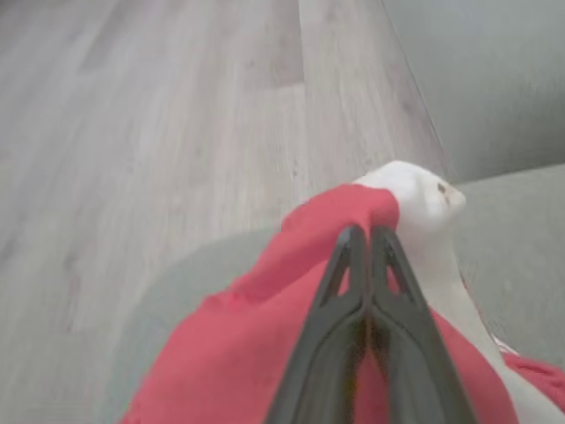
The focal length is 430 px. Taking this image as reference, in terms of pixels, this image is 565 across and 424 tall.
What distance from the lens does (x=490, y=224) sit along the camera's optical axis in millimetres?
304

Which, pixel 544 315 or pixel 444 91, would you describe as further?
pixel 444 91

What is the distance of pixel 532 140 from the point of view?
47.0 centimetres

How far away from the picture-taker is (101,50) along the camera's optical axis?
5.145 feet

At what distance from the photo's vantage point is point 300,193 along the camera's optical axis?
889 millimetres

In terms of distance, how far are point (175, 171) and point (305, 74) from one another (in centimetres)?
42.6

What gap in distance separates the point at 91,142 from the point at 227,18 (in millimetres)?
621

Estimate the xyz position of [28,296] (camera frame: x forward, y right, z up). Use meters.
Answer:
(0.941, -0.492, -0.165)

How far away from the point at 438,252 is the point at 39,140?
1.380m

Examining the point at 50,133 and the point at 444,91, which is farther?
the point at 50,133

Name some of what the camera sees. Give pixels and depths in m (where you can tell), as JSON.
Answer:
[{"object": "pale wooden floor", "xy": [111, 87], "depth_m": 1.383}, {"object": "red-and-white sleeveless jersey", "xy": [224, 360]}]

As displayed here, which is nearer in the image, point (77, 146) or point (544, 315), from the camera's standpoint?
point (544, 315)

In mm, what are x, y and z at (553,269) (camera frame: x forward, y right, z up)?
(262, 181, -39)

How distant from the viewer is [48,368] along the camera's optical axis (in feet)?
2.704

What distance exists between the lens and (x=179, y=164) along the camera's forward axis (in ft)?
3.491

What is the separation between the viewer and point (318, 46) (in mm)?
1238

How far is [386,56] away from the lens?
1.119 metres

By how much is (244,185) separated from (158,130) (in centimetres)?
35.1
